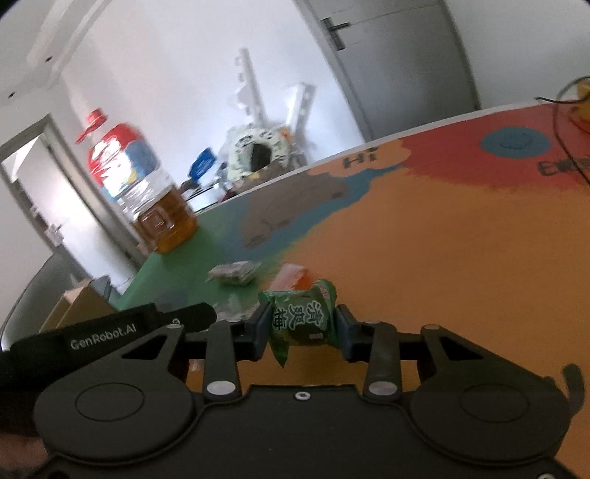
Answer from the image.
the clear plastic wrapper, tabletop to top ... 1.9 cm
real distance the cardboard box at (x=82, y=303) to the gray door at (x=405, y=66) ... 182.7 cm
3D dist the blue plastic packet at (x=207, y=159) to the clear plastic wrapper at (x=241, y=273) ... 190.5 cm
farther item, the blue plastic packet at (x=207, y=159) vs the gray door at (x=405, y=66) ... the blue plastic packet
